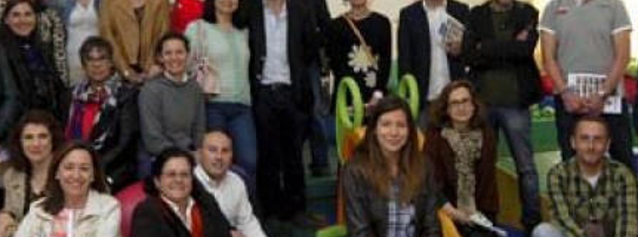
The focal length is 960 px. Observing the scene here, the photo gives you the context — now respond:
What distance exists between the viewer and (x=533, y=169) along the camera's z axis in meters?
4.49

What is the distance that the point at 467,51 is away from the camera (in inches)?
183

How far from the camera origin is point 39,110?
380 cm

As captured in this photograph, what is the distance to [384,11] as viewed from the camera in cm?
848

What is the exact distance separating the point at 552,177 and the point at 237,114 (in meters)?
1.49

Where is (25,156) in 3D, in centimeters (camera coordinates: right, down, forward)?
(-112, 15, 373)

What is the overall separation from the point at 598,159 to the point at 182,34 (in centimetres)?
184

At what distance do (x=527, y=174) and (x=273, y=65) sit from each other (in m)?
1.30

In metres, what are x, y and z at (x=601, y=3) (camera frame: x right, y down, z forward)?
(1.28, -0.52, 4.33)

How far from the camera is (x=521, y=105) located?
14.8ft

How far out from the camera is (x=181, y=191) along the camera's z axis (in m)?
3.33

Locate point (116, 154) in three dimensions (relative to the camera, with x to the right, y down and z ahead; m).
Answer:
(-0.87, 0.16, 4.20)

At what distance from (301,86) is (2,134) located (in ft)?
4.65

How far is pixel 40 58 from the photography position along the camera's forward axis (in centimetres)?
422

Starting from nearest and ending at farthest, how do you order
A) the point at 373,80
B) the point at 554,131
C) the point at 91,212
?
the point at 91,212 → the point at 373,80 → the point at 554,131

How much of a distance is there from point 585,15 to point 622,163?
0.72m

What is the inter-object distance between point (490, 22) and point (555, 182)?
106 cm

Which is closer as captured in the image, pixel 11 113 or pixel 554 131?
pixel 11 113

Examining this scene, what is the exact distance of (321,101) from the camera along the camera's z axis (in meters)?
5.46

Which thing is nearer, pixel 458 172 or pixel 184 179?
pixel 184 179

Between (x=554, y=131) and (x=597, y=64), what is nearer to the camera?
(x=597, y=64)

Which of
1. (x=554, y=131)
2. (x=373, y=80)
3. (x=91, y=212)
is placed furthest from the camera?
(x=554, y=131)

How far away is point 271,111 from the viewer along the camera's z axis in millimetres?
4612
